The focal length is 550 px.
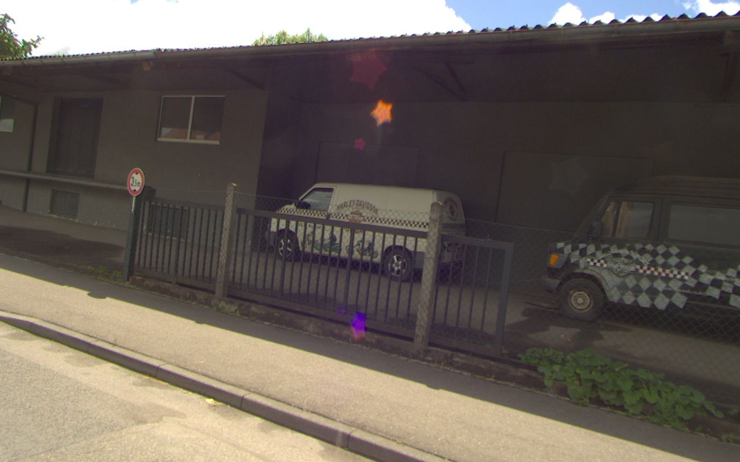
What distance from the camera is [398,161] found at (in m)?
13.6

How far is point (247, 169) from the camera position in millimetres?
13881

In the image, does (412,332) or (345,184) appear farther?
(345,184)

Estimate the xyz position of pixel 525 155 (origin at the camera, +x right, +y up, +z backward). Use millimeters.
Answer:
(3417, 1594, -12149)

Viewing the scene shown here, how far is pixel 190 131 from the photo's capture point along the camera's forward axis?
1509 cm

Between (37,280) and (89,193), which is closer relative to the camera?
(37,280)

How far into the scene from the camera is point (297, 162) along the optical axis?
14951 mm

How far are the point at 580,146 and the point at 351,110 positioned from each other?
226 inches

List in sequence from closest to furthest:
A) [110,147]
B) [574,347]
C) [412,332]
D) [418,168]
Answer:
[412,332] → [574,347] → [418,168] → [110,147]

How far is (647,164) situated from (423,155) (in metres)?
4.77

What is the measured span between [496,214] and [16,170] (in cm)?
1691

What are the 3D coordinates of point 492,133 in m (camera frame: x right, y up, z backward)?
(2.77, 2.13, -12.46)

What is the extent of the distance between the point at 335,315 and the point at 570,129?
7.35 m

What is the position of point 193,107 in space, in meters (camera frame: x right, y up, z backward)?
(-4.94, 3.32, -15.08)

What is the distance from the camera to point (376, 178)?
13897mm

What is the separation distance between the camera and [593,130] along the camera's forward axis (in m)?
11.4

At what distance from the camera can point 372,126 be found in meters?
13.9

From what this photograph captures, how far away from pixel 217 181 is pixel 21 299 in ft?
25.4

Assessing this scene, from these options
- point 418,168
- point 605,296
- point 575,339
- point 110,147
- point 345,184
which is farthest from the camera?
point 110,147

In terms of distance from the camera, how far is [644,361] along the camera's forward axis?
665cm

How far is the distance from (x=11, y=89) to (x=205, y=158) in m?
7.20

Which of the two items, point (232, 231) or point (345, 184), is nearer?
point (232, 231)

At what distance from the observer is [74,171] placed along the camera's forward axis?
17.9 m
